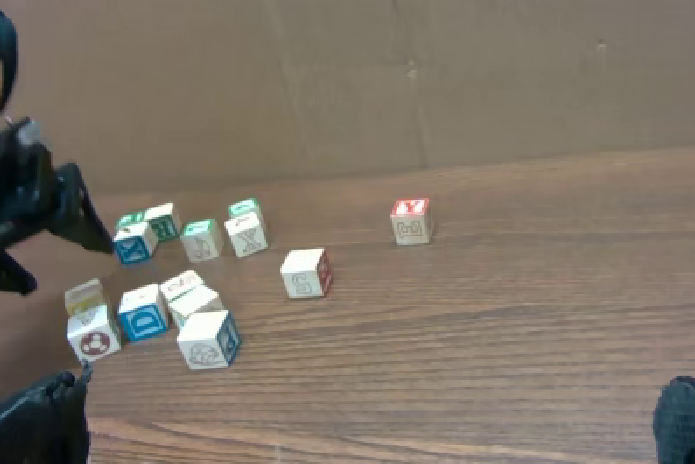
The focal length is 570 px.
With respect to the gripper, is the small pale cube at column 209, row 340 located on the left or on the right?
I'd say left.
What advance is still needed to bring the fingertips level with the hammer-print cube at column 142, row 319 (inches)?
11.7 inches more.
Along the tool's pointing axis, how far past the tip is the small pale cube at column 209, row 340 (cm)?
Close to 24.4 centimetres.
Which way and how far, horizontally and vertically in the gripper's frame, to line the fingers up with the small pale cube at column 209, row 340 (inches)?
To center the small pale cube at column 209, row 340 on the tool axis, the gripper moves 4.9 inches to the left and 7.2 inches down.
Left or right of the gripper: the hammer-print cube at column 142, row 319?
Left, that's it.
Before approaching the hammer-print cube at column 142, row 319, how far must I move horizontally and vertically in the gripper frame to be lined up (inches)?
It's 7.7 inches to the left and 8.2 inches down.
